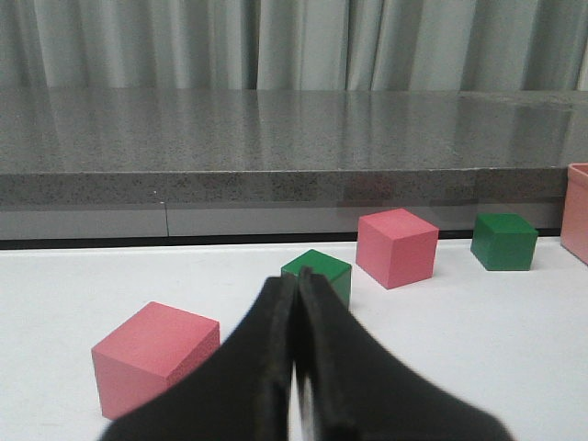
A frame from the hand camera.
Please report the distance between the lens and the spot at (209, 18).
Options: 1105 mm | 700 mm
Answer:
1105 mm
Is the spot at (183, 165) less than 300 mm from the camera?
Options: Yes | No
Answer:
No
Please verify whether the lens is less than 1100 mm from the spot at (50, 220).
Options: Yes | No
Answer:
Yes
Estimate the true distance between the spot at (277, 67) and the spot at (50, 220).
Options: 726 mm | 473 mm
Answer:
726 mm
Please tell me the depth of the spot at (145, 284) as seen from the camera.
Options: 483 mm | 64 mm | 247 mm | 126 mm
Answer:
483 mm
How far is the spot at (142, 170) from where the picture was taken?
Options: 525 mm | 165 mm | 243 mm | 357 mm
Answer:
525 mm
